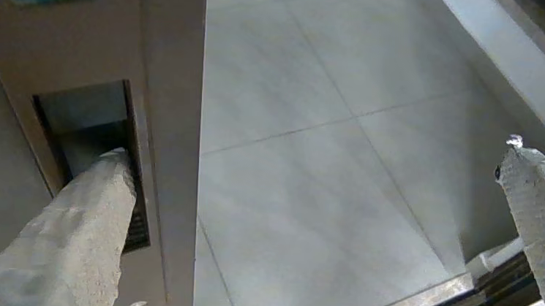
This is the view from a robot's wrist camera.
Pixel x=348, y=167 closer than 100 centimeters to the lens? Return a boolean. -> false
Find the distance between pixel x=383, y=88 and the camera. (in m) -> Relative to the camera, pixel x=383, y=88 sits at a depth of 1.588 meters.
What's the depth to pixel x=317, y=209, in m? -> The z-distance from the camera to pixel x=317, y=209 is 1.331 meters.
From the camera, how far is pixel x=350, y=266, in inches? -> Pixel x=350, y=266 is at a depth of 49.6 inches.
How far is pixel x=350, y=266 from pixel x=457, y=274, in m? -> The 3D distance between pixel x=350, y=266 and pixel x=457, y=274 comes to 0.303 meters.
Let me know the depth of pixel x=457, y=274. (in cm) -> From where the picture was taken, pixel x=457, y=274 is about 128.3 centimeters away.
